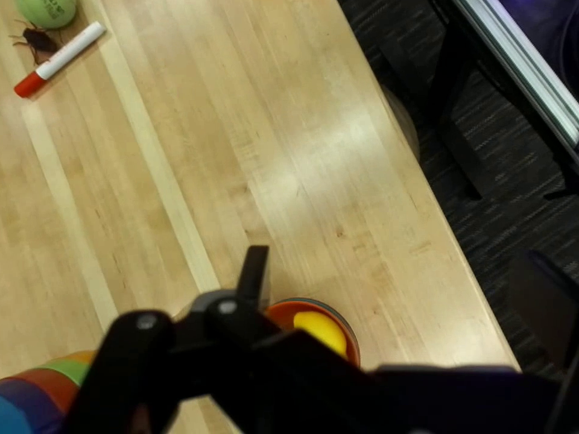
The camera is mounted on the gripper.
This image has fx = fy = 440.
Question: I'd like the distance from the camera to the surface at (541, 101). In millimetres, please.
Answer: Around 428 millimetres

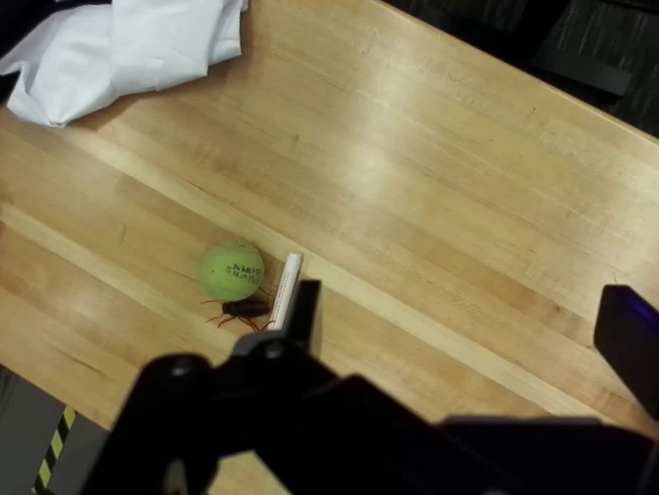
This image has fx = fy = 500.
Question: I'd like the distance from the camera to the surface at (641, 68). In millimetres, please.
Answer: Around 1274 millimetres

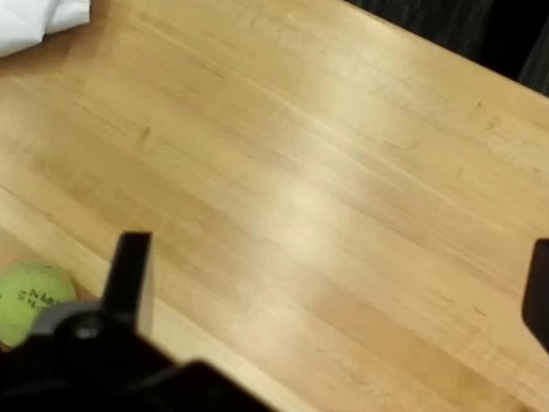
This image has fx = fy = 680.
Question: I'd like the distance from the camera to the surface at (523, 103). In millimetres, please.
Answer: Around 472 millimetres

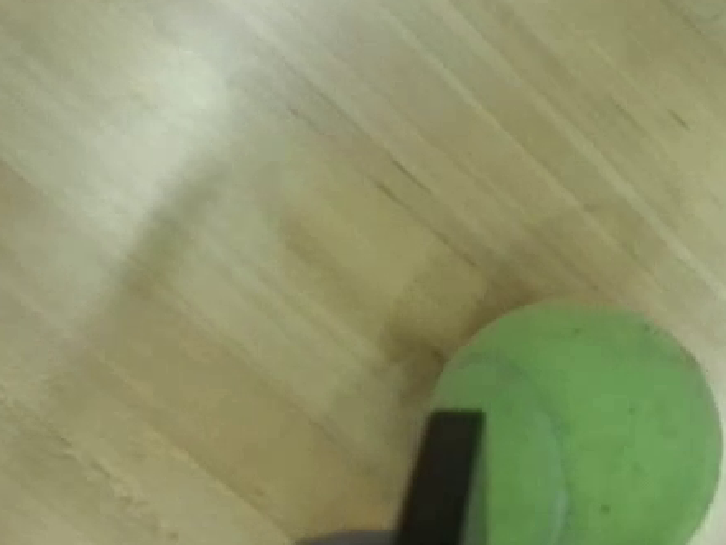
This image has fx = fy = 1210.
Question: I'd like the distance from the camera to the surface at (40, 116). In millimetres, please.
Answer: Around 287 millimetres

